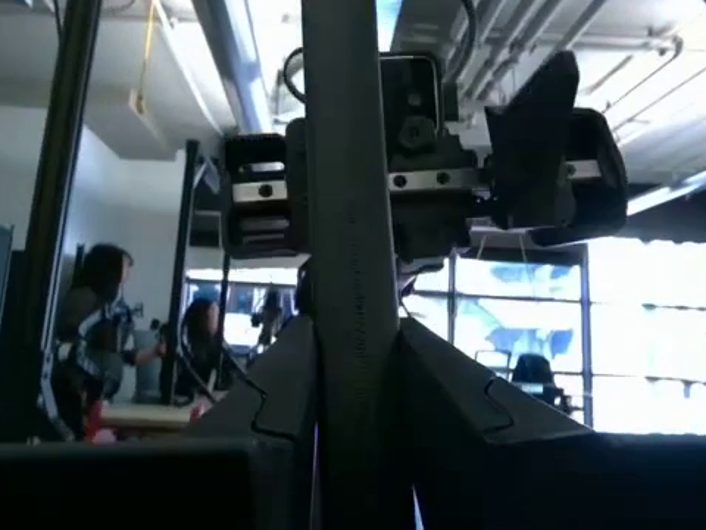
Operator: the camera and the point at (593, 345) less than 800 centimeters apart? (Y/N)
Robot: Y.
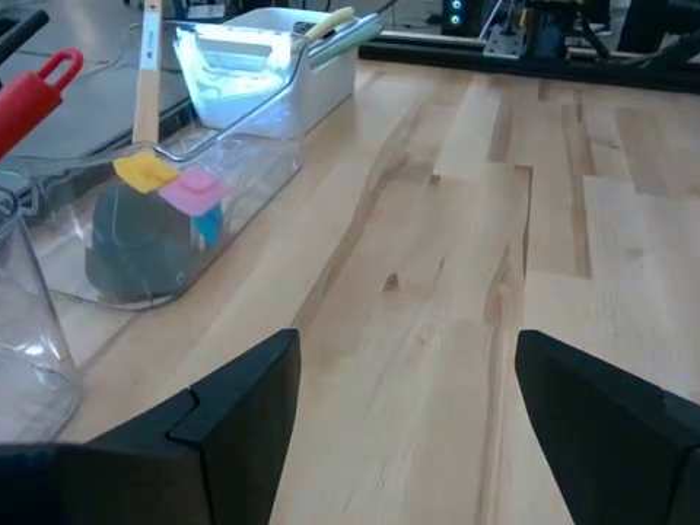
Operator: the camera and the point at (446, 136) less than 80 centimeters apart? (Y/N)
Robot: Y.
